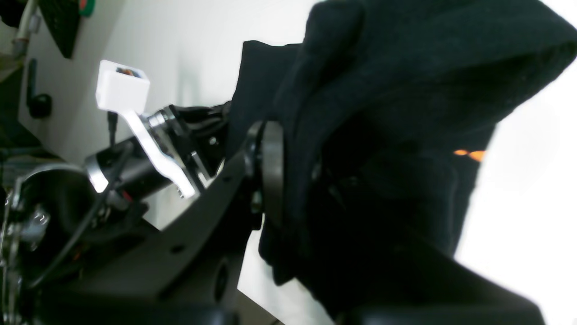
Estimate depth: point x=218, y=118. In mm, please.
approximately 270 millimetres
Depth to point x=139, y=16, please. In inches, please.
approximately 17 inches
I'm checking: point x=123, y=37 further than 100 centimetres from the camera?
no
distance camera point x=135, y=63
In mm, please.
approximately 457 millimetres
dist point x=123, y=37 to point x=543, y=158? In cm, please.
approximately 63 centimetres
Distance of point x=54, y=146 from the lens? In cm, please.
approximately 68 centimetres
